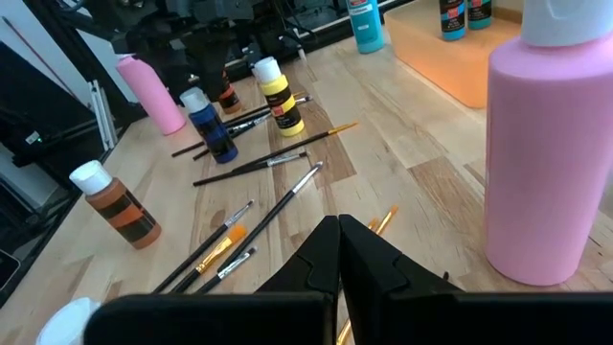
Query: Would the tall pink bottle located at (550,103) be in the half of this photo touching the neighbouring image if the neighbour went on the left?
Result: no
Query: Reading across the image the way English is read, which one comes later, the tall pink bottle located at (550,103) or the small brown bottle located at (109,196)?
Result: the tall pink bottle
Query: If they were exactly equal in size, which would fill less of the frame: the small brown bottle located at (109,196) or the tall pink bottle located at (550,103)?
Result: the small brown bottle
